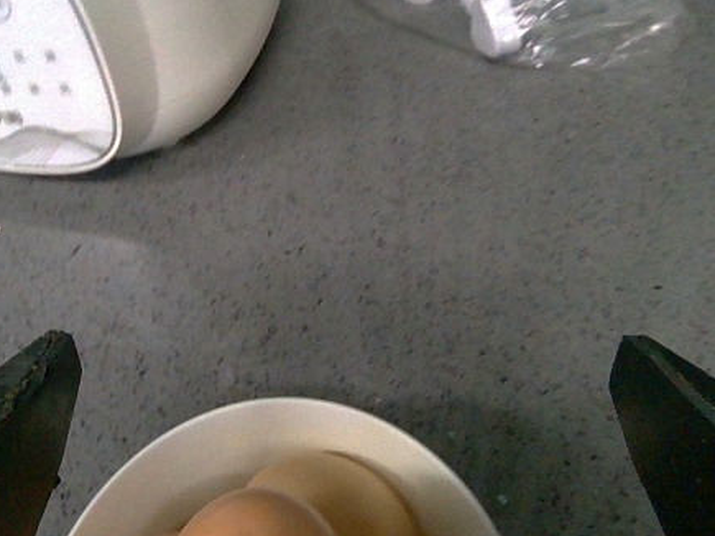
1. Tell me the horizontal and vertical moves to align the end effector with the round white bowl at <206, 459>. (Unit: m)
0.030 m to the left, 0.088 m down
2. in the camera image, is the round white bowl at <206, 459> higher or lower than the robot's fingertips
lower
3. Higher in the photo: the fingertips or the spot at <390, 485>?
the fingertips
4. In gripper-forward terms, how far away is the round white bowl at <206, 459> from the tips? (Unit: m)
0.050 m
